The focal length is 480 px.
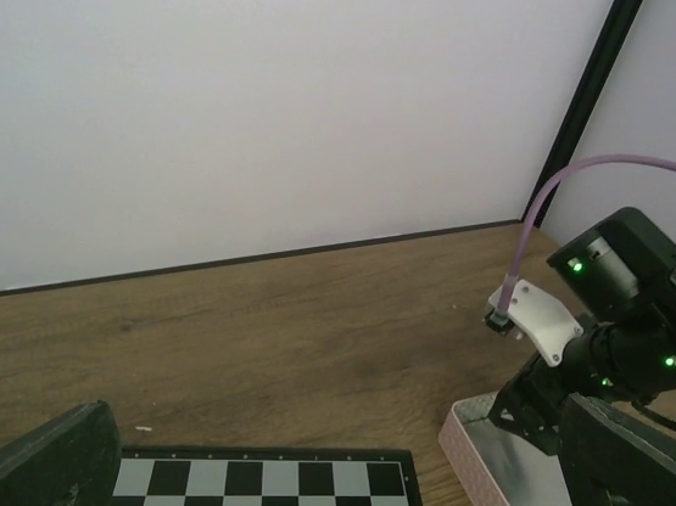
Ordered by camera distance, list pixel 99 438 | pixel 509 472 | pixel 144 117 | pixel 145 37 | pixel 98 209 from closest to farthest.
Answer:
pixel 99 438, pixel 509 472, pixel 145 37, pixel 144 117, pixel 98 209

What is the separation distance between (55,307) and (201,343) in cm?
18.6

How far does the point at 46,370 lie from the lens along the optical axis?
1.618ft

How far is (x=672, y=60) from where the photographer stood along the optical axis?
27.83 inches

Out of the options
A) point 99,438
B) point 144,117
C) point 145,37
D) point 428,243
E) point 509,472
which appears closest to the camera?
point 99,438

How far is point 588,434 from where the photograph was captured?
0.083m

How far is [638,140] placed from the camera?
76.7cm

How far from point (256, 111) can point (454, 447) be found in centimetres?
45.3

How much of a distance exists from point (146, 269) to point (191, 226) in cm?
9.0

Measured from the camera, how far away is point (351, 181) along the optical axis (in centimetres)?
73.6

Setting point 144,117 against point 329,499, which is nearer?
point 329,499

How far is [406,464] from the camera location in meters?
0.447

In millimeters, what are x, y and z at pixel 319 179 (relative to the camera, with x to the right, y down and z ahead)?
(-27, -109, 710)

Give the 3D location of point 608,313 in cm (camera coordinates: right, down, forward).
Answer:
(19.1, 4.3, 33.5)

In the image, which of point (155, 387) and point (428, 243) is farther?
point (428, 243)

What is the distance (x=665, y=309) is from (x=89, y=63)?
1.863 ft

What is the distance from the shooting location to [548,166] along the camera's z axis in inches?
35.44

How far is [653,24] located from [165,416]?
870mm

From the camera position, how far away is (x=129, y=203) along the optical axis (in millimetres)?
607

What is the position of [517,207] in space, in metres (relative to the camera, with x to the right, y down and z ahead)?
(0.355, -0.091, 0.946)

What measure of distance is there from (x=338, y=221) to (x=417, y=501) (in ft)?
1.478

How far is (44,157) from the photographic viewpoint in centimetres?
53.4

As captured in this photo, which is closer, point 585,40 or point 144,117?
point 144,117
